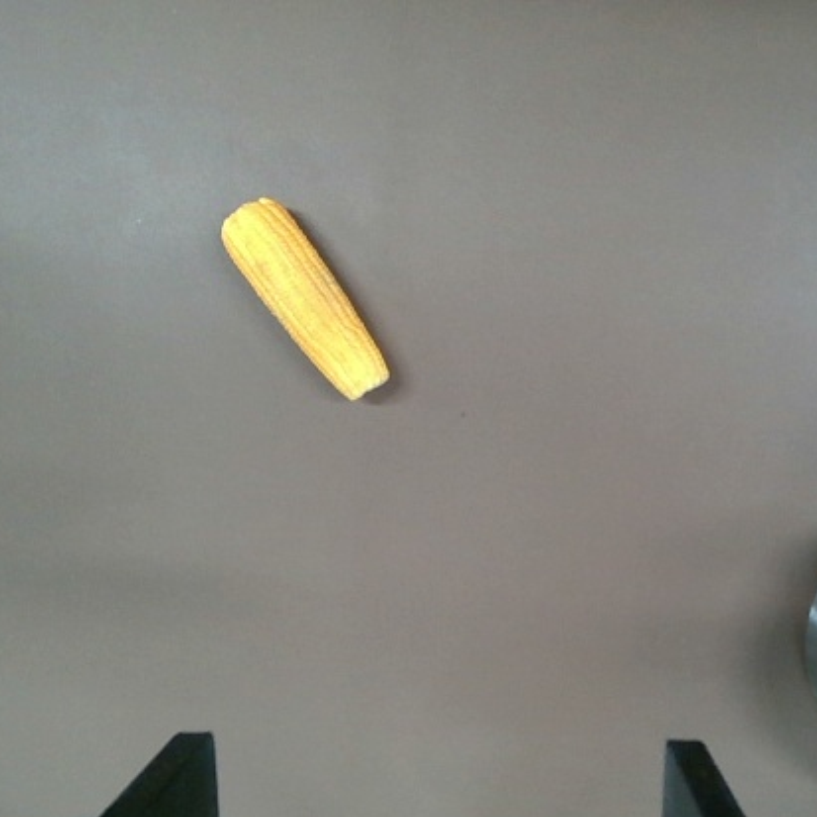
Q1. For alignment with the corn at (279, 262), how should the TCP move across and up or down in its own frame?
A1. left: 0.136m and up: 0.165m

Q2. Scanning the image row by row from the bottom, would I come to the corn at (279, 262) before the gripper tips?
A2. no

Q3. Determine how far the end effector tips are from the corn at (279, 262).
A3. 0.442m

